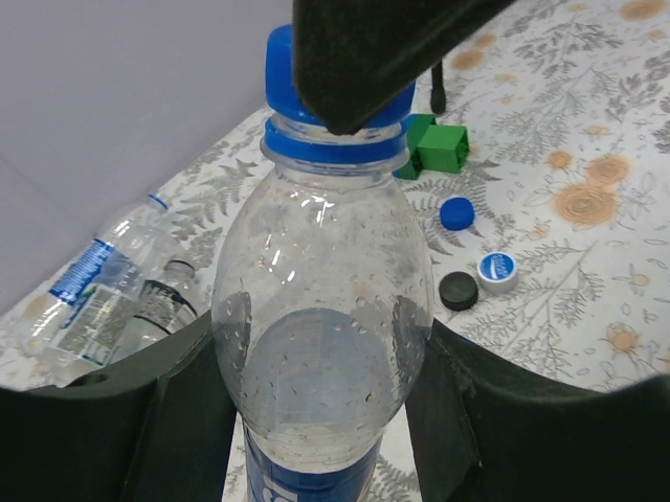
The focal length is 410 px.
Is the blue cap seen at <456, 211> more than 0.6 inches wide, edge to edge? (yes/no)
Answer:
Yes
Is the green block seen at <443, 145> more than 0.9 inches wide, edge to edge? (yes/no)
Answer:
Yes
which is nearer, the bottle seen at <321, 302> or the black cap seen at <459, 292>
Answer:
That would be the bottle.
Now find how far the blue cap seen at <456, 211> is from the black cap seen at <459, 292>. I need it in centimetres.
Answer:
roughly 8.1 centimetres
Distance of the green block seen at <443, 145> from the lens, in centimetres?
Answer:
The depth is 38.7 centimetres.
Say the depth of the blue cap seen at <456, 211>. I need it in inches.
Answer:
14.3 inches from the camera.
